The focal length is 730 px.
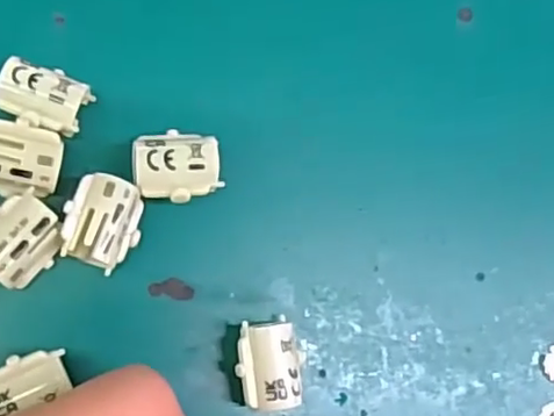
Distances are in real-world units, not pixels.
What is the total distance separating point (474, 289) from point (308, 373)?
54 millimetres

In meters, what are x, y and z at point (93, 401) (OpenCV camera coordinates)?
(-0.038, 0.040, 0.147)

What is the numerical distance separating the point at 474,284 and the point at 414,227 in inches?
0.94

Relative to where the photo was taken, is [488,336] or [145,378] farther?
[488,336]

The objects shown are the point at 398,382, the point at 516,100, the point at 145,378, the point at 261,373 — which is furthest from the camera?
the point at 516,100

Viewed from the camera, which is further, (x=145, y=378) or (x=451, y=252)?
(x=451, y=252)

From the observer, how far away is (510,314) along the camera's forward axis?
0.216m

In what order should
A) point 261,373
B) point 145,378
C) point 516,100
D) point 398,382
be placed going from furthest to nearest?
point 516,100, point 398,382, point 261,373, point 145,378

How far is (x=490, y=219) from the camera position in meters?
0.219

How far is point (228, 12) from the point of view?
0.207 metres

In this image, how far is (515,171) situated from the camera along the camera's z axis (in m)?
0.224

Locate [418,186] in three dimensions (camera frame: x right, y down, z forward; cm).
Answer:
(4.0, -0.6, 21.4)

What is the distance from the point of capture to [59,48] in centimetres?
19.4

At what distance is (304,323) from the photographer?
201 millimetres

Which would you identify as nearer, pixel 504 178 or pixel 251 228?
pixel 251 228

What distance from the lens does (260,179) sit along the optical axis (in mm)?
202

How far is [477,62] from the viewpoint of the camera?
22.5 cm

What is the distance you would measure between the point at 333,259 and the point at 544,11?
101mm

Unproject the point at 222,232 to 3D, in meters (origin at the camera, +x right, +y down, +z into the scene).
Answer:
(-0.015, 0.007, 0.197)

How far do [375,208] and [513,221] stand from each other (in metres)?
0.042

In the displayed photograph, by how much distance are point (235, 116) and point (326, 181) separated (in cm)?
3.1

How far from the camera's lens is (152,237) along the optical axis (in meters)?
0.190
